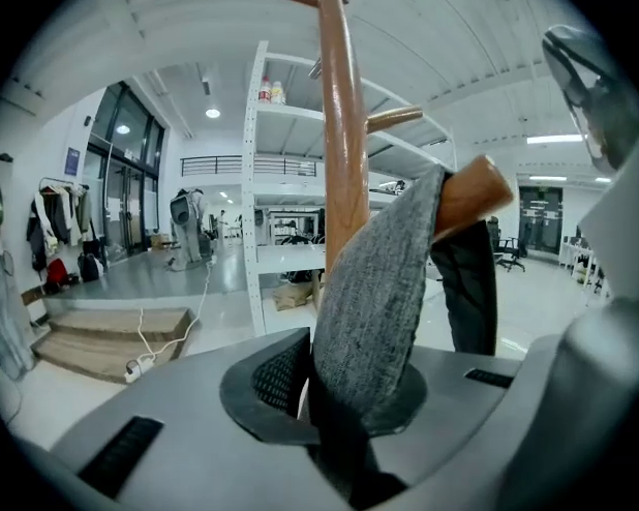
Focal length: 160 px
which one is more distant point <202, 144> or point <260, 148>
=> point <202, 144>
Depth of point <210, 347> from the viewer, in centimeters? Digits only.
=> 91.4
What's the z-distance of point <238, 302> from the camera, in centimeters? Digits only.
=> 123.5
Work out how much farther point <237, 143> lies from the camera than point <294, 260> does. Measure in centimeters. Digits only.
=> 426.0
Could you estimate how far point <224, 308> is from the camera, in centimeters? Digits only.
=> 119.6
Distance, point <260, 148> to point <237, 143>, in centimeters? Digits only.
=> 622.5
